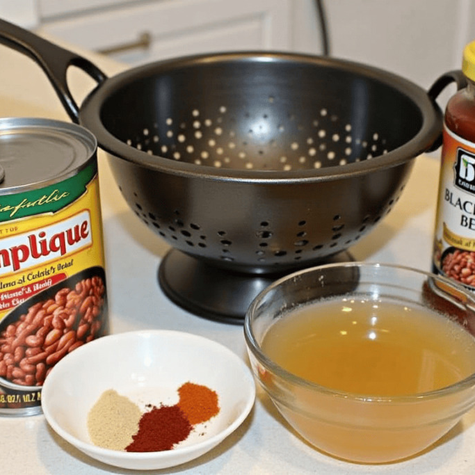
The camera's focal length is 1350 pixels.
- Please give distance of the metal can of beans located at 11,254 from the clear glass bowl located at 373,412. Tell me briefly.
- approx 0.174 metres
